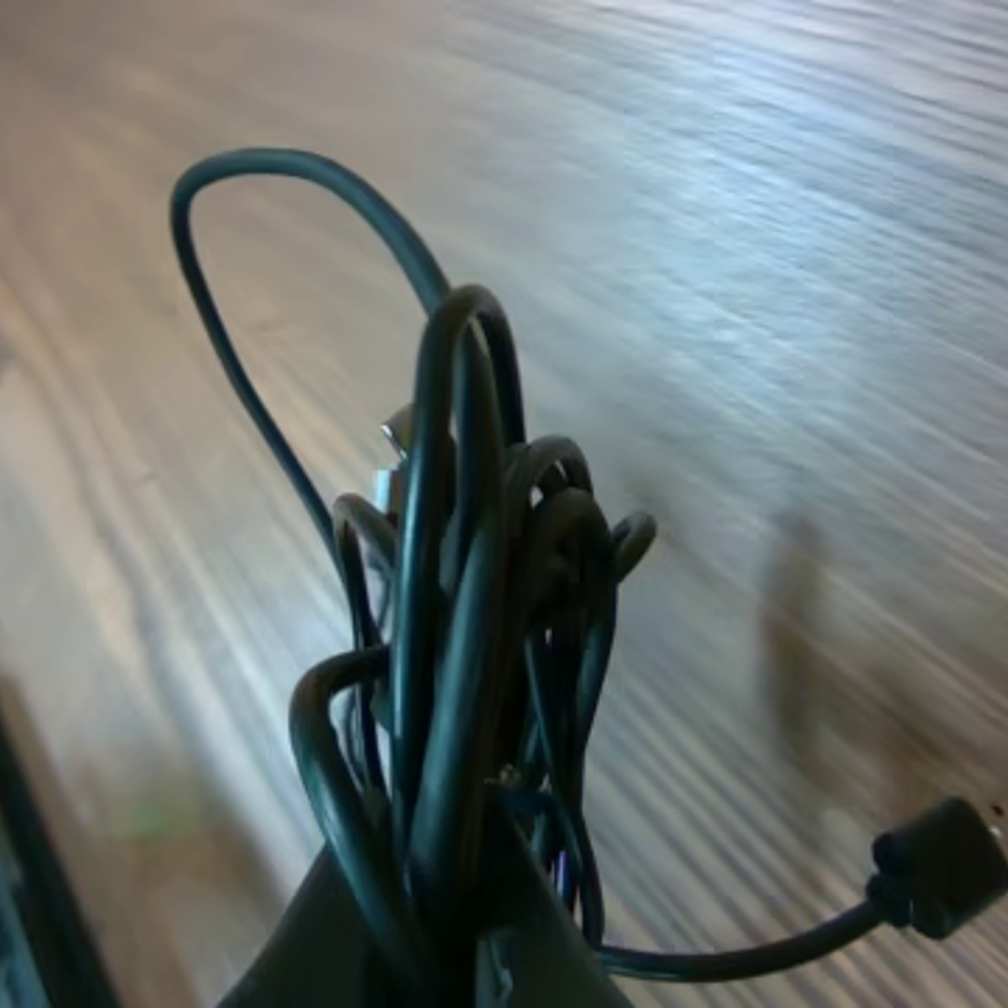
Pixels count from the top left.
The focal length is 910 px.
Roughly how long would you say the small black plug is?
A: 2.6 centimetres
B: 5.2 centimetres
A
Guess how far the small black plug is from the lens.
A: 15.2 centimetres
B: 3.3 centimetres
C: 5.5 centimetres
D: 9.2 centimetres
A
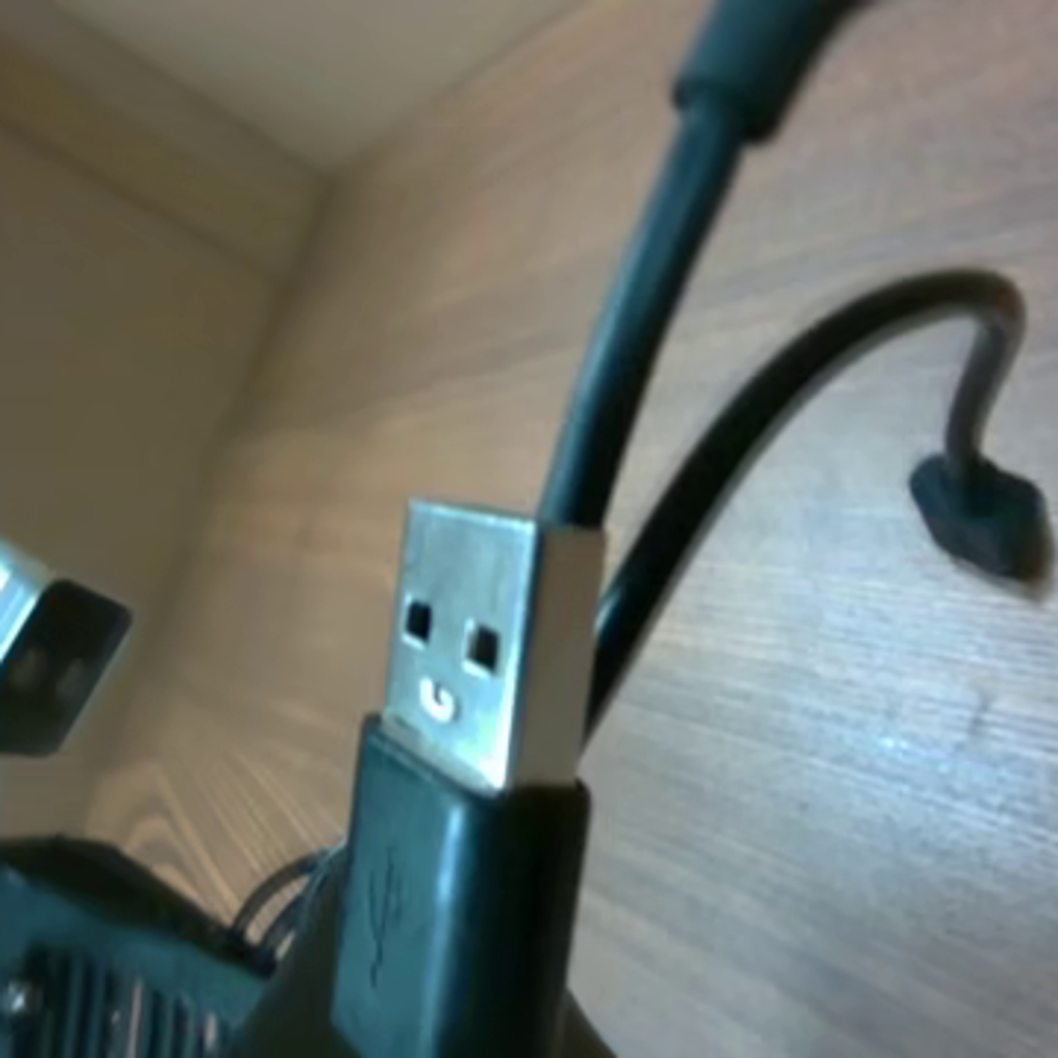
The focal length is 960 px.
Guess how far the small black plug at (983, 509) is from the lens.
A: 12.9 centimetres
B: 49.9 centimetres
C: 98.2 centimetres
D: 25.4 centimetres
D
